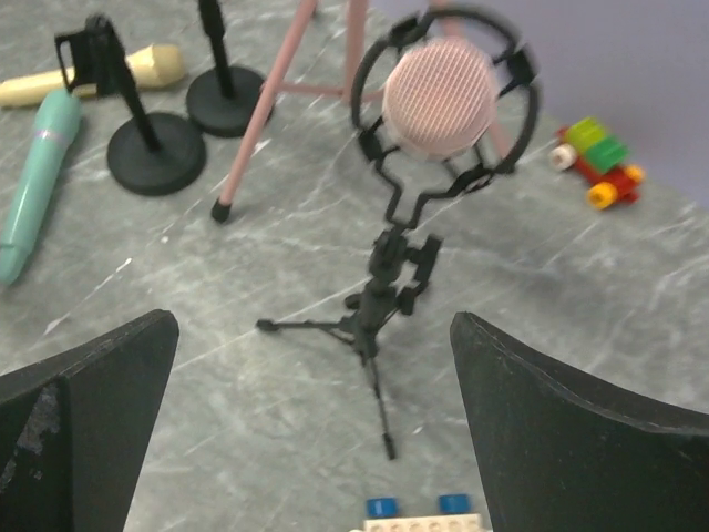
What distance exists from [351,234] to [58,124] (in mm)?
357

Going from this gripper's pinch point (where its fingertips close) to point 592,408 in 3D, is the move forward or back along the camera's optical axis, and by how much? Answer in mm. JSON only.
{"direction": "back", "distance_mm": 73}

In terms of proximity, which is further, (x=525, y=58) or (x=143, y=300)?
(x=143, y=300)

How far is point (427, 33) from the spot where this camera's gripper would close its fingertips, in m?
0.182

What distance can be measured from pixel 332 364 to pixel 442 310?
0.128 m

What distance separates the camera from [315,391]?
46.3 centimetres

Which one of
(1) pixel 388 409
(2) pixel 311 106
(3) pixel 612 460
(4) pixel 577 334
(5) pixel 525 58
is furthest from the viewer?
(2) pixel 311 106

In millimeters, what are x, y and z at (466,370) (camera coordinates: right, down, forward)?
(31, 29, 134)

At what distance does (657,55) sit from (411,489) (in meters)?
0.498

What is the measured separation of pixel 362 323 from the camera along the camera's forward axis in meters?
0.383

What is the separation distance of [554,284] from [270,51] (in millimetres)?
467

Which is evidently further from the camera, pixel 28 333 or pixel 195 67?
pixel 195 67

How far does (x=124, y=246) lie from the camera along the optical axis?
0.511m

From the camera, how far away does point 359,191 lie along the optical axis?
562 millimetres

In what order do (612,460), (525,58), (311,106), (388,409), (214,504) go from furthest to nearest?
(311,106) > (388,409) > (214,504) > (525,58) > (612,460)

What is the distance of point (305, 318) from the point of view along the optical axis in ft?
1.617

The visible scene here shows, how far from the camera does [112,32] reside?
1.301 feet

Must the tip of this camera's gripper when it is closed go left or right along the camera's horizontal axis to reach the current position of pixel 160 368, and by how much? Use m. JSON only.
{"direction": "left", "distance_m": 0.042}

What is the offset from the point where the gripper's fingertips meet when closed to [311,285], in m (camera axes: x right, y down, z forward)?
(-0.032, 0.002, 0.359)

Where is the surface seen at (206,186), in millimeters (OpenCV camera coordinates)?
(-172, -92, 549)

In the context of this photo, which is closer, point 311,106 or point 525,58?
point 525,58

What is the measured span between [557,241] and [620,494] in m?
0.529

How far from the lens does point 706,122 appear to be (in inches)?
20.59

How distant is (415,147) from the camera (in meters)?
0.211

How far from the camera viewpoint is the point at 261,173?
56.2 cm

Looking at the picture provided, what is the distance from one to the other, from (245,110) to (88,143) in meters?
0.195

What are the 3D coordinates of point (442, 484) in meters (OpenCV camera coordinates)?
(0.079, 0.198, 0.438)
